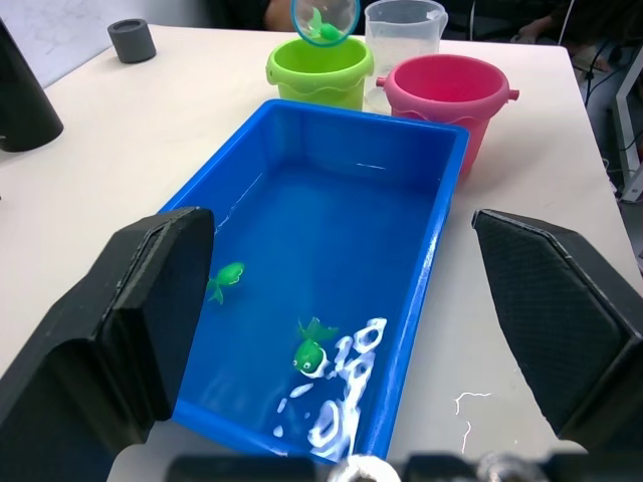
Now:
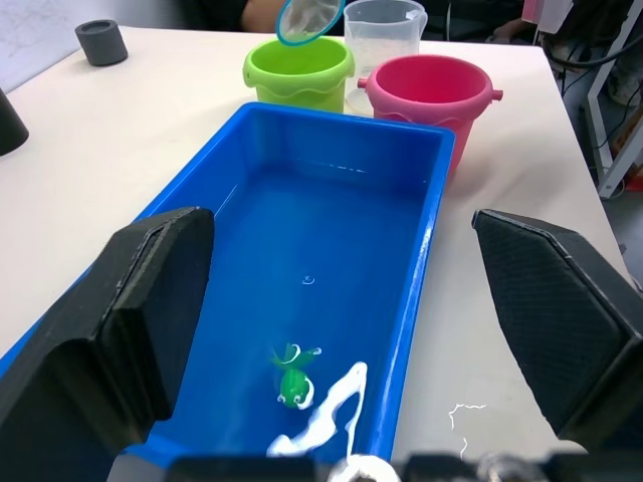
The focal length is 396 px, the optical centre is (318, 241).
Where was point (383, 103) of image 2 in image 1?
[400, 102]
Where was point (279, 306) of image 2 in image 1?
[295, 294]
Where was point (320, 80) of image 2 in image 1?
[340, 79]
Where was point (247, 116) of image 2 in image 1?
[269, 113]
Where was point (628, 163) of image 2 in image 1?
out of view
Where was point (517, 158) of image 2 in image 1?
[534, 157]
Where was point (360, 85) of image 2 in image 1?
[378, 84]
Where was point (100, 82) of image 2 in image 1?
[130, 79]
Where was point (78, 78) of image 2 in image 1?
[109, 75]
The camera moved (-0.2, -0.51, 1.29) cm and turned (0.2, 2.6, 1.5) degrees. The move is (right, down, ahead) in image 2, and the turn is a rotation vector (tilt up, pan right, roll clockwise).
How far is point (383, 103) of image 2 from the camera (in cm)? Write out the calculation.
Match in image 1: (400, 102)
Lens distortion: small
Without the rotation = (400, 102) rotated by (-0.2, -2.6, -1.5) degrees = (378, 103)
Shift in x = 378 − 383 = -5 px, too small to triangulate
Depth ≈ 33.2 cm
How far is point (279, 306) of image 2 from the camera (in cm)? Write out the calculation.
Match in image 1: (295, 294)
Lens distortion: small
Without the rotation = (295, 294) rotated by (-0.2, -2.6, -1.5) degrees = (278, 296)
Shift in y = 296 − 306 = -10 px
Pixels from centre = 296 − 241 = 55 px
Depth = (focal length × move down − pixels from centre × move ahead) / shift = (396 × (-0.51) − 55 × 1.29) / (-10) = (-201.96 − 70.95) / (-10) = -272.91 / (-10) = 27.3 cm
